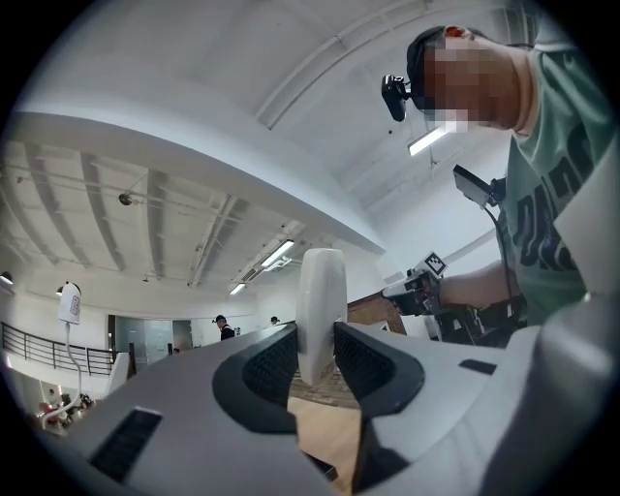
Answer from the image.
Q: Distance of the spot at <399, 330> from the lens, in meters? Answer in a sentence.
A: The camera is separated from the spot at <399, 330> by 2.691 m.
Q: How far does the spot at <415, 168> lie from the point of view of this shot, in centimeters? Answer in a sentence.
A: In camera coordinates, the spot at <415, 168> has a depth of 226.4 cm.
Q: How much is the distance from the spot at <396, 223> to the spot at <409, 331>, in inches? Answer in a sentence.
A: Measured in 3D, the distance from the spot at <396, 223> to the spot at <409, 331> is 89.5 in.
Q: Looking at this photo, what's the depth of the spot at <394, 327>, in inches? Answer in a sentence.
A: The camera sees the spot at <394, 327> at a depth of 109.4 in.
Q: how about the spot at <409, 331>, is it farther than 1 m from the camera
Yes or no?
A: yes
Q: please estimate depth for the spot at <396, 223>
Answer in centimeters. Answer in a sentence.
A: The camera is separated from the spot at <396, 223> by 286.7 cm.
